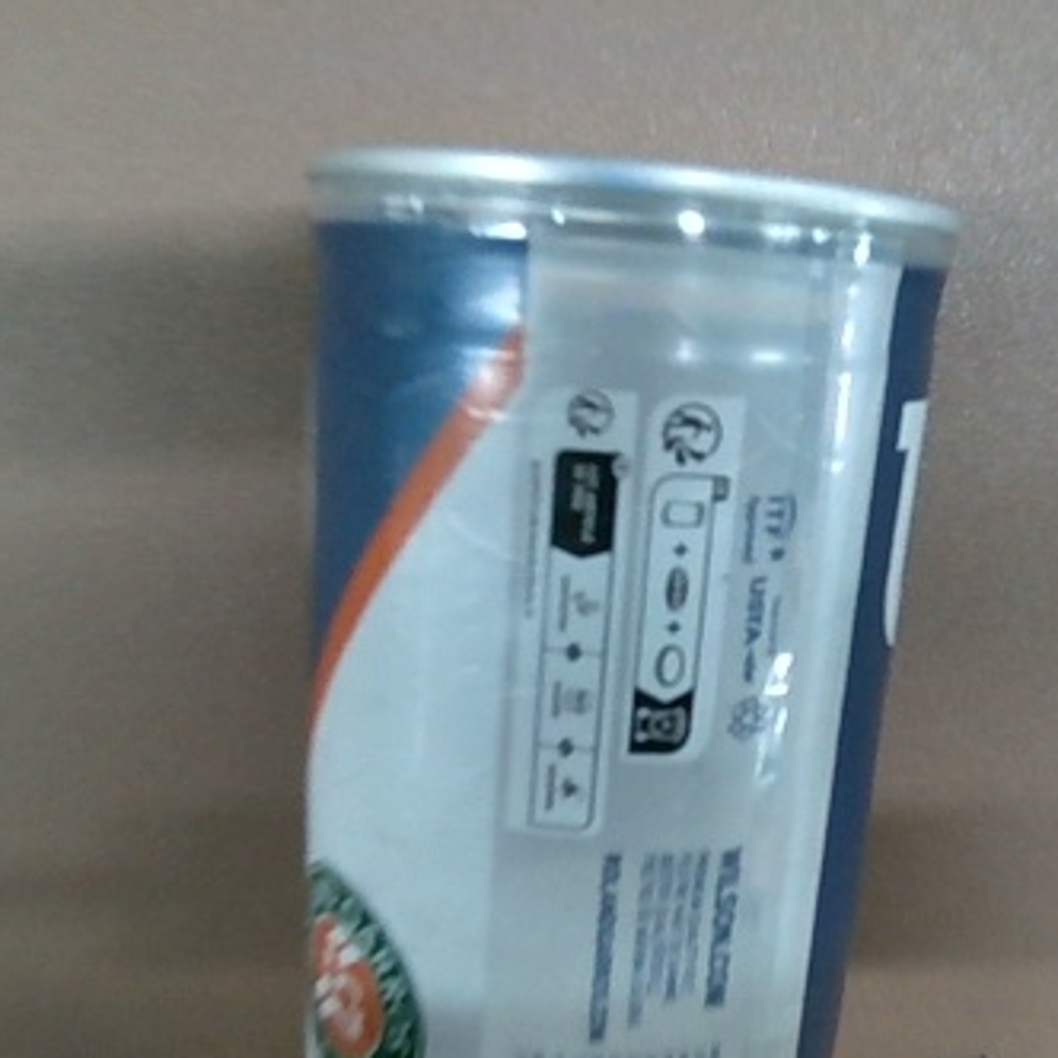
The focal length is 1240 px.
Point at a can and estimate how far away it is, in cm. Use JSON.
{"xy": [616, 823], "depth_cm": 13.0}
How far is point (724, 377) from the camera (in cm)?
12.0
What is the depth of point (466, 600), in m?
0.124
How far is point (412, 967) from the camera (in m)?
0.135
